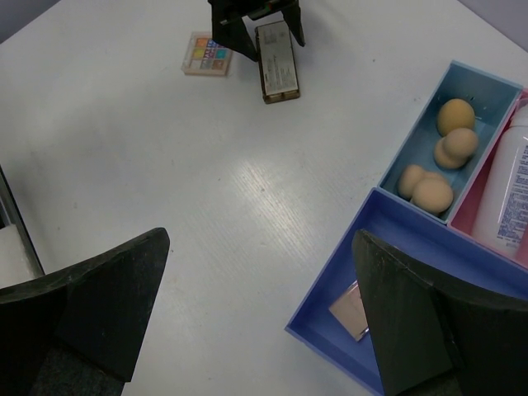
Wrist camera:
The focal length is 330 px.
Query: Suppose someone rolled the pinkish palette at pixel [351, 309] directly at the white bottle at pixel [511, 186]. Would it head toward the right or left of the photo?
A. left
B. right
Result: B. right
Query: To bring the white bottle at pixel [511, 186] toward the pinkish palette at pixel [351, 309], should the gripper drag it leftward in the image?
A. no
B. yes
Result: B. yes
